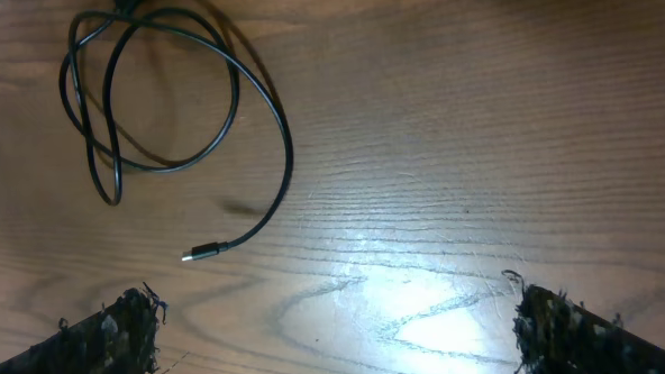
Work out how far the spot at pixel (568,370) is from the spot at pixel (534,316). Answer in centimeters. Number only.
1.3
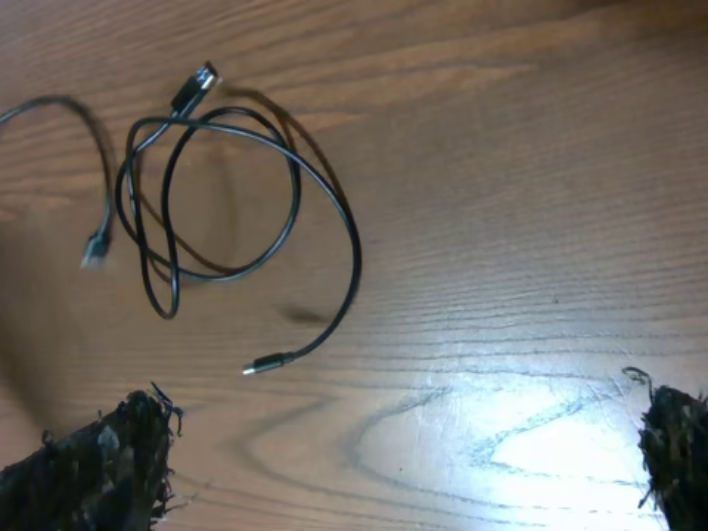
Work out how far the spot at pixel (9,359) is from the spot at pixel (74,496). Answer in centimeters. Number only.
50.8
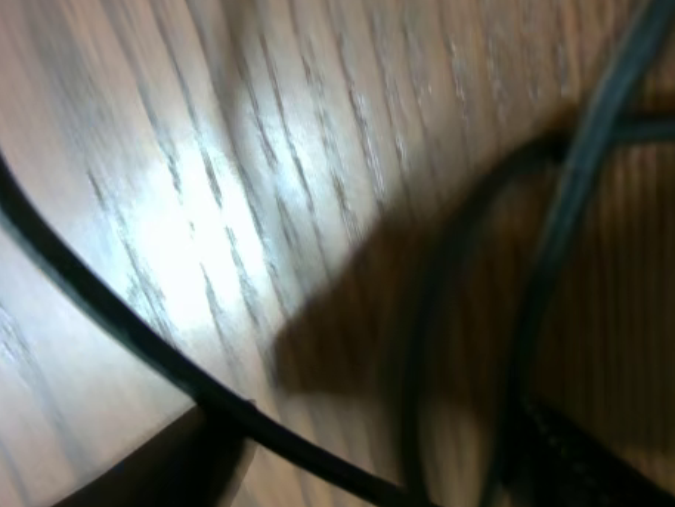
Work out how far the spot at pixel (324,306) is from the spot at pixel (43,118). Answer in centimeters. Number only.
6.6
